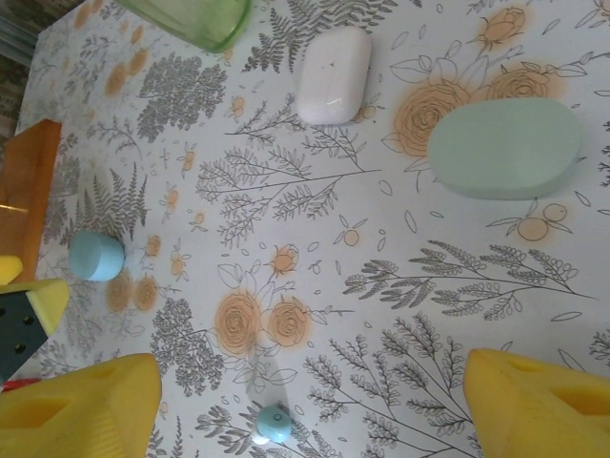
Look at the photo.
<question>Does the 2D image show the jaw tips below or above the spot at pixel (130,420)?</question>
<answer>Above</answer>
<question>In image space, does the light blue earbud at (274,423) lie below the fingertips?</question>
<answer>Yes</answer>
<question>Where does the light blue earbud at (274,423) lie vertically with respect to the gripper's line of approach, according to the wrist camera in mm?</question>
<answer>111mm down</answer>
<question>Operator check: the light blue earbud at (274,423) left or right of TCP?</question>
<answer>Left</answer>
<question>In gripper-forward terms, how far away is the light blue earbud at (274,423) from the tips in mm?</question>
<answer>70mm</answer>
